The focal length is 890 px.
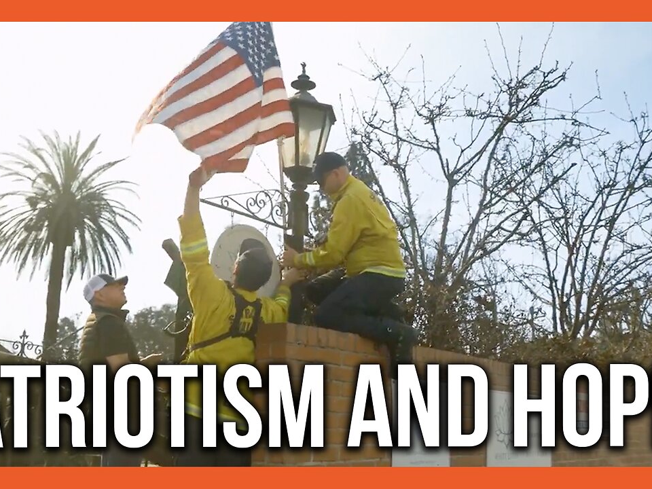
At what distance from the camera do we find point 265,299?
5.32 meters

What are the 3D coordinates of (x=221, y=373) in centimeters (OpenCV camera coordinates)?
(-58, 72, 500)

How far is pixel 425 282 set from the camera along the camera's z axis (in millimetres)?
10593

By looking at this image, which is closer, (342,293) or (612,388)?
(342,293)

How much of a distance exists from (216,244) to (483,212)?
24.2ft

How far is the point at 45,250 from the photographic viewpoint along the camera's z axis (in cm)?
2768

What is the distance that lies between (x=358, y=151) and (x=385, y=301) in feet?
26.5

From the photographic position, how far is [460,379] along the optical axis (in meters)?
6.54

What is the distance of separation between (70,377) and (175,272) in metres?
0.99

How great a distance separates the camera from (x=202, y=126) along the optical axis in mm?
7088

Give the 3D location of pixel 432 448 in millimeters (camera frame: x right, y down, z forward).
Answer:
(743, 1428, 6269)

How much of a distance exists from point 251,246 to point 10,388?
2.31 meters

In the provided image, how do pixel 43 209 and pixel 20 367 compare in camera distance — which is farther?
pixel 43 209

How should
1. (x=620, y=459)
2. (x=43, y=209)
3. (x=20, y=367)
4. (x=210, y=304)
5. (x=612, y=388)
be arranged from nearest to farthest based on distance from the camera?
(x=210, y=304), (x=20, y=367), (x=612, y=388), (x=620, y=459), (x=43, y=209)

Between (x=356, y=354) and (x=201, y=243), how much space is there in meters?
1.42

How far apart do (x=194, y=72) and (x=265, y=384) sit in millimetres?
3059

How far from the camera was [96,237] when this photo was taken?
28304 mm

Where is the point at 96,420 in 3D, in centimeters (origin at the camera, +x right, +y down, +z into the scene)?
(-142, 109, 550)

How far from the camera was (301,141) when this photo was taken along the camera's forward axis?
23.6ft

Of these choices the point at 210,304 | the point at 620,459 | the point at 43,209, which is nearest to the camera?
the point at 210,304

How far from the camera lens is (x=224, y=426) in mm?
4996

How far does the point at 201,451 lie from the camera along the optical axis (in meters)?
4.97

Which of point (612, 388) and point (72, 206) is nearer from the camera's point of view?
point (612, 388)
